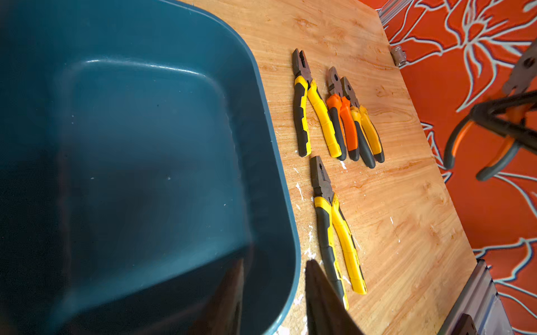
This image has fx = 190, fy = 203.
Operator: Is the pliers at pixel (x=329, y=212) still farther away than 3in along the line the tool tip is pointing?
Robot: yep
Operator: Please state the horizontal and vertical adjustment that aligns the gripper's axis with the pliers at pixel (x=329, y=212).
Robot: The gripper should go 3.0in to the right and 3.0in down.
